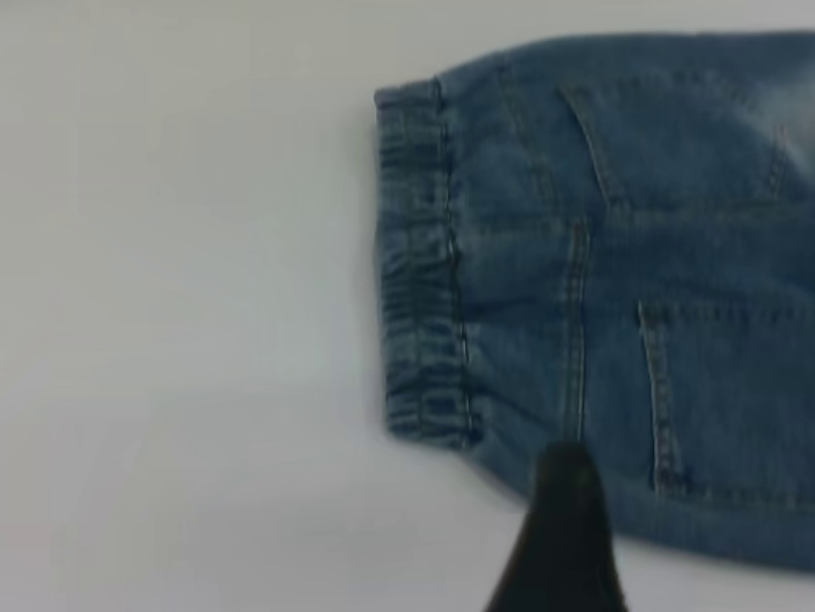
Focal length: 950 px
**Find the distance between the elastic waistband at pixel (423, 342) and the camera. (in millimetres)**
499

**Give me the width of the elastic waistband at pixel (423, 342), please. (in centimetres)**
4.3

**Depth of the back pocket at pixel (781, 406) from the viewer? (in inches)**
19.0

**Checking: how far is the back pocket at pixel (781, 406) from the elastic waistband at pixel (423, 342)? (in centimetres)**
18.4

